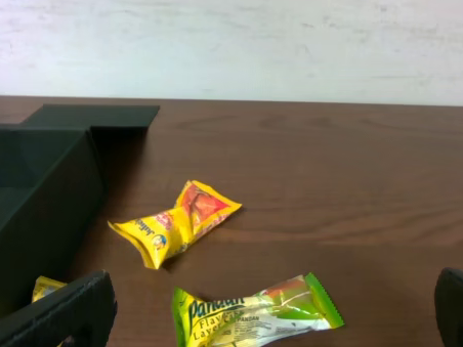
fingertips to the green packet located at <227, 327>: Left by 2.9 centimetres, down by 12.2 centimetres and forward by 9.4 centimetres
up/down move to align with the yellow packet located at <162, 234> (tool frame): Down by 9.7 centimetres
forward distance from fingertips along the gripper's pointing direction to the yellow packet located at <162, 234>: 16.7 centimetres
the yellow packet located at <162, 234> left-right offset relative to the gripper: Left by 9.4 centimetres
